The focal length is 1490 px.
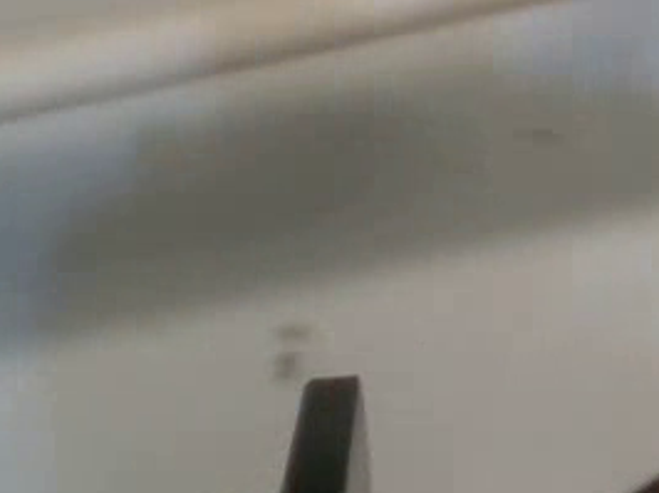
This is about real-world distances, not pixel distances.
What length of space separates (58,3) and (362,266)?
0.406 feet

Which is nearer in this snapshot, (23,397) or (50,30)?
(50,30)

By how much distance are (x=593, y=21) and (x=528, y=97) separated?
3.0 cm

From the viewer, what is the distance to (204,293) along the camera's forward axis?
40.4 cm

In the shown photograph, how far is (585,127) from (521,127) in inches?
0.70

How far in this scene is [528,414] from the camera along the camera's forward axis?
38.1cm

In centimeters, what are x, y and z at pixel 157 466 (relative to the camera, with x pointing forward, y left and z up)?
(38.9, 4.3, -5.6)

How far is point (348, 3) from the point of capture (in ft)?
0.979

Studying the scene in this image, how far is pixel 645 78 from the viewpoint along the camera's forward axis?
0.410 m

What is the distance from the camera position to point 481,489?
14.82 inches

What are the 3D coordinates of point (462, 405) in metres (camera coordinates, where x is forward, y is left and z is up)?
(0.385, -0.034, -0.041)

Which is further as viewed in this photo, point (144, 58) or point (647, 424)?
point (647, 424)

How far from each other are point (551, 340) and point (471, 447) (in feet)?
0.113

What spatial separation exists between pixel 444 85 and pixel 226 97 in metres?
0.062

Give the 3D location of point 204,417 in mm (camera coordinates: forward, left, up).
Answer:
(392, 32, -44)

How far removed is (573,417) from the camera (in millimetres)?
380

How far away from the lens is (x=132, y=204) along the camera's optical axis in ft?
1.365

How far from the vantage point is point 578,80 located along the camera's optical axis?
0.412 metres

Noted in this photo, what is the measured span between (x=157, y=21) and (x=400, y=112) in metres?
0.119

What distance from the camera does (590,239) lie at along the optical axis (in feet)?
1.298
